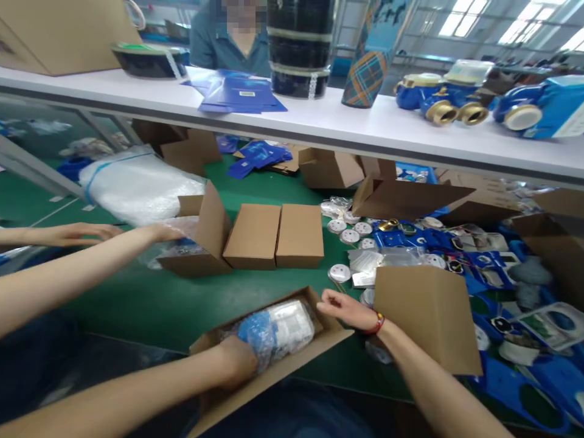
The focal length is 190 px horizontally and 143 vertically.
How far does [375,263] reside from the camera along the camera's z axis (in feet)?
1.756

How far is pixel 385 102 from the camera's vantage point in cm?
40.0

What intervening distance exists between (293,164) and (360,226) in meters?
0.513

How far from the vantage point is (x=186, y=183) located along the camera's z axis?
70.4cm

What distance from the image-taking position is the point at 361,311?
32.1 cm

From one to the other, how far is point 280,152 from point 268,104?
2.020 feet

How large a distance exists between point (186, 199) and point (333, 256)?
50.4 cm

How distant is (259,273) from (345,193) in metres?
0.600

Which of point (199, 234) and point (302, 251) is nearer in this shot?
point (199, 234)

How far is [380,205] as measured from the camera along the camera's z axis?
65.7cm

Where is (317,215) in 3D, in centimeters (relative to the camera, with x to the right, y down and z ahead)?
(7.9, -1.4, 57.0)

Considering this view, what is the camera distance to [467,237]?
618 millimetres

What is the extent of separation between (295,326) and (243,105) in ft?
1.830

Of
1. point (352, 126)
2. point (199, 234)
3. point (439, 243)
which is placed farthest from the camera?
point (439, 243)

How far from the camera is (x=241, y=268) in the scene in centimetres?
56.2

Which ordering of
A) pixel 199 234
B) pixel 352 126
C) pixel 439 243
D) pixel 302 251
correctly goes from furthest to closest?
pixel 439 243, pixel 302 251, pixel 199 234, pixel 352 126

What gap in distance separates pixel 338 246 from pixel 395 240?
194 mm

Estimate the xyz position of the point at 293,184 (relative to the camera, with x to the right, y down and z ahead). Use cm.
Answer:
(1.0, -21.6, 88.5)

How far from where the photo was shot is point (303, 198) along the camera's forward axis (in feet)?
2.642

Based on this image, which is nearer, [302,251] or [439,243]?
[302,251]

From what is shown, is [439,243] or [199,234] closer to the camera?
[199,234]

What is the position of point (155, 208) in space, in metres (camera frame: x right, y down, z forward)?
(-0.463, -0.048, 0.668)

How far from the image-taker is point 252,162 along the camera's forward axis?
92.4cm
